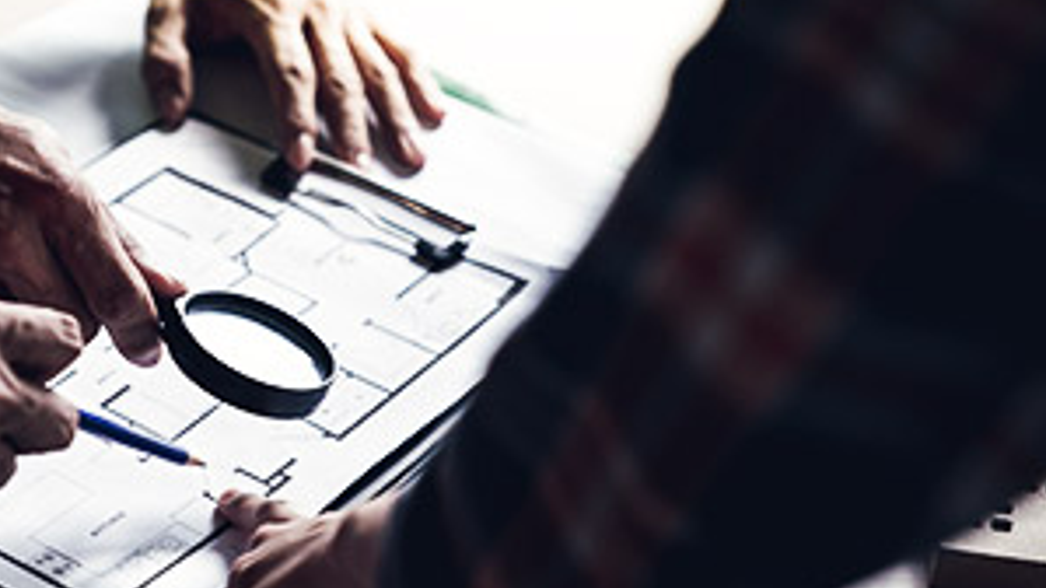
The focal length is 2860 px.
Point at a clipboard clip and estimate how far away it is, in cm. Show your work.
Pixel: (379, 222)
Edge pixels: (271, 162), (467, 250)
Apparent size = sqrt((467 - 271)^2 + (250 - 162)^2) = 215 px
Real size ≈ 10.5 cm
Depth = focal length * real size / apparent size = 2860 * 10.5 / 215 = 139.7 cm
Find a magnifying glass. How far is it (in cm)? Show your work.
Pixel: (246, 351)
Edge pixels: (159, 302), (327, 390)
Apparent size = sqrt((327 - 159)^2 + (390 - 302)^2) = 190 px
Real size ≈ 8.6 cm
Depth = focal length * real size / apparent size = 2860 * 8.6 / 190 = 129.5 cm
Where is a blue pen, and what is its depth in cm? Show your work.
Pixel: (134, 439)
Edge pixels: (78, 418), (204, 463)
Apparent size = sqrt((204 - 78)^2 + (463 - 418)^2) = 134 px
Real size ≈ 5.9 cm
Depth = focal length * real size / apparent size = 2860 * 5.9 / 134 = 125.9 cm
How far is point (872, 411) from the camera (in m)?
0.940
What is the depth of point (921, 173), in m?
0.917
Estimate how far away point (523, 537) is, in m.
1.008
